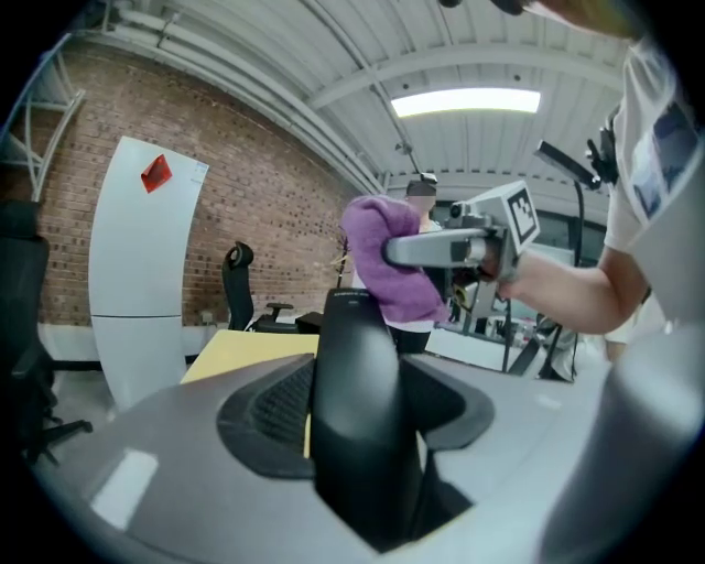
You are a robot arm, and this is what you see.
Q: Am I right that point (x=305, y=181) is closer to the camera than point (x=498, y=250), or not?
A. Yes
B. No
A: B. No
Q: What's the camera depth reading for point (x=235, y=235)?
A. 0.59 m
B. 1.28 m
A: B. 1.28 m
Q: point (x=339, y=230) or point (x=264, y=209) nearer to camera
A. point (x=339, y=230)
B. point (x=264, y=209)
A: B. point (x=264, y=209)
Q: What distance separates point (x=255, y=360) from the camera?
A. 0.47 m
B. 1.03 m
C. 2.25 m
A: A. 0.47 m
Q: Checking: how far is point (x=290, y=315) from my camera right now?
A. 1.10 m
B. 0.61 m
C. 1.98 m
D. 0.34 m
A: C. 1.98 m
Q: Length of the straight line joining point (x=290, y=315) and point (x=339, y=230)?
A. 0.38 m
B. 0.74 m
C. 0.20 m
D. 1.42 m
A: D. 1.42 m
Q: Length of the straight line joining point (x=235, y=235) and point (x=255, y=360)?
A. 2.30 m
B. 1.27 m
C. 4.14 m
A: B. 1.27 m
